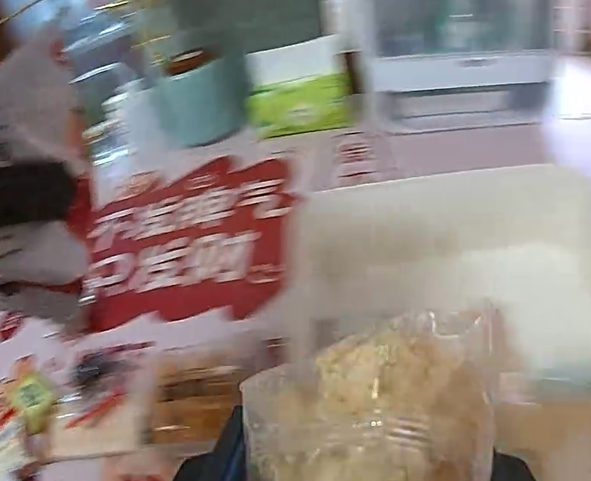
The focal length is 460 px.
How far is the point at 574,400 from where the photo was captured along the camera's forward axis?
230mm

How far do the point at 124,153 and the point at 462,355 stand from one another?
0.74 metres

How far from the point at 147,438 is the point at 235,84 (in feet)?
1.77

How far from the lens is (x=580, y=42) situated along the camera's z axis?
8.150ft

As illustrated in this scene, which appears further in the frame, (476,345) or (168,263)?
(168,263)

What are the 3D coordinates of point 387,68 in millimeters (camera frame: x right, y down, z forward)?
(102, -205, 503)

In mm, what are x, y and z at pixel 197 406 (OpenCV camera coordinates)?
(-70, 112, 294)

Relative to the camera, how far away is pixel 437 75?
494 mm

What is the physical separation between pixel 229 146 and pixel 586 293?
1.676 ft

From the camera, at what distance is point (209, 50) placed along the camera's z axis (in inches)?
25.17

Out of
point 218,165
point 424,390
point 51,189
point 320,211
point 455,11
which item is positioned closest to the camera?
point 424,390

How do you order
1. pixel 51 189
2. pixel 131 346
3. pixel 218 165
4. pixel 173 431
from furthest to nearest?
1. pixel 218 165
2. pixel 131 346
3. pixel 173 431
4. pixel 51 189

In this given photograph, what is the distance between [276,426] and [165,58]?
741 millimetres

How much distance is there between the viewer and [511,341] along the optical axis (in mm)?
315

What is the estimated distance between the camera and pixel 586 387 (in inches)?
9.58

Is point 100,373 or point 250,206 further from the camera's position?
point 250,206

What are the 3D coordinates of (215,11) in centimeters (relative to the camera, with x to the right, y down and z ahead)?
(-13.6, -37.0, 66.4)

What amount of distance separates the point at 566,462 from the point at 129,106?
702 millimetres

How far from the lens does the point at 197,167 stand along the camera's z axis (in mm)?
637

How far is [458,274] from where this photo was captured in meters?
0.37

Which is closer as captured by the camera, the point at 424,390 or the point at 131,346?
the point at 424,390

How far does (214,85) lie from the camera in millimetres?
637

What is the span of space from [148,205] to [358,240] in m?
0.33
